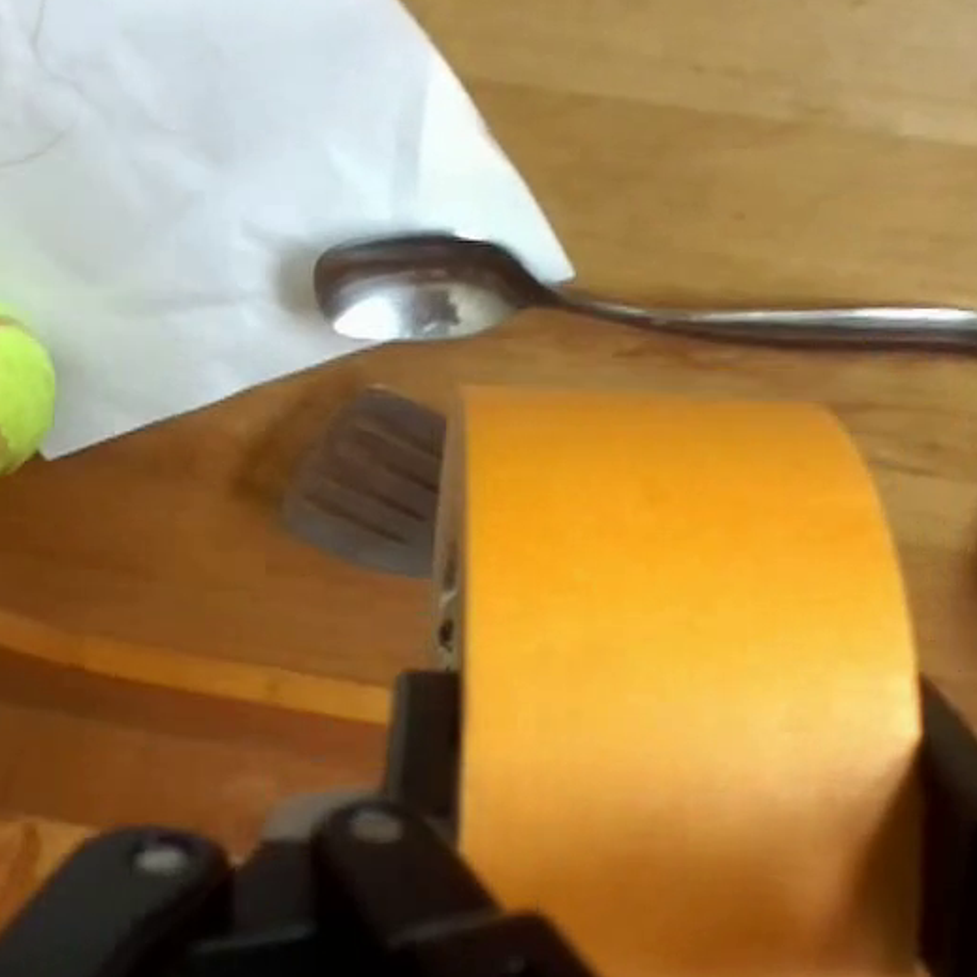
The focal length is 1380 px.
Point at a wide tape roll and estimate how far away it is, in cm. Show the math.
Position in the image: (689, 616)
Opposite edges: (461, 721), (916, 724)
Size in the image = √((916 − 461)² + (724 − 721)²) = 455 px
True size ≈ 4.8 cm
Depth = focal length × true size ÷ size in the image = 1380 × 4.8 ÷ 455 = 14.6 cm
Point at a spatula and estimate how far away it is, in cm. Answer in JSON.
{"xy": [366, 484], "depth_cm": 45.3}
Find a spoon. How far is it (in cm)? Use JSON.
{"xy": [761, 324], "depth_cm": 39.0}
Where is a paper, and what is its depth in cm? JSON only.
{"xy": [162, 128], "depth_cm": 38.2}
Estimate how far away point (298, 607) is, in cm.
54.1
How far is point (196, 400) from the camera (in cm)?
46.6
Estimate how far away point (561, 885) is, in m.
0.14
